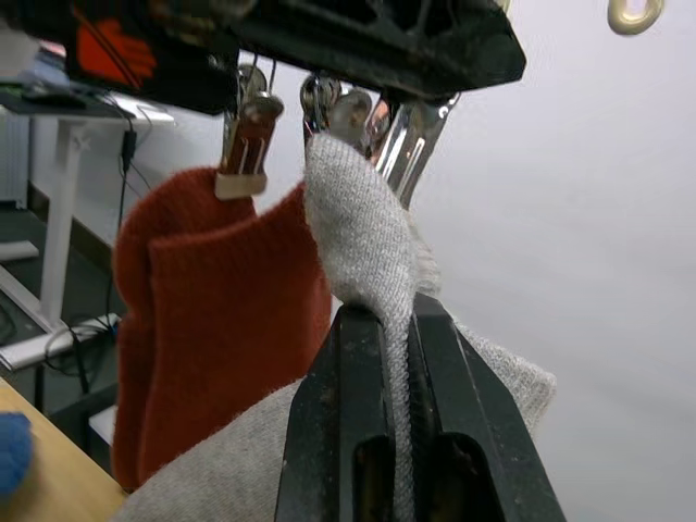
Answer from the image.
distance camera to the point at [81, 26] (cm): 7.4
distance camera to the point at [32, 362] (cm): 97.4
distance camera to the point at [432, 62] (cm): 8.8
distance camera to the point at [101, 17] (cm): 7.3
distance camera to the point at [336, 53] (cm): 8.6
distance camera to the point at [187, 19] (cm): 7.4
